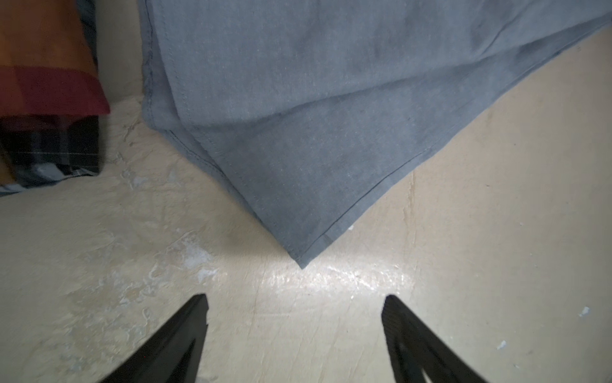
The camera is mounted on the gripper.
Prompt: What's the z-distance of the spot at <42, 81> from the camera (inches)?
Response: Maybe 3.4 inches.

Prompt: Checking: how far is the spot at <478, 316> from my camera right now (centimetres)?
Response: It's roughly 17.2 centimetres from the lens.

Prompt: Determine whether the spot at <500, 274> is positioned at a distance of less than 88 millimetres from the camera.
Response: no

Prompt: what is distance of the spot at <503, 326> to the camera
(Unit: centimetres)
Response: Somewhere near 17.4 centimetres.

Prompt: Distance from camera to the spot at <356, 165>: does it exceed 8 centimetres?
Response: yes

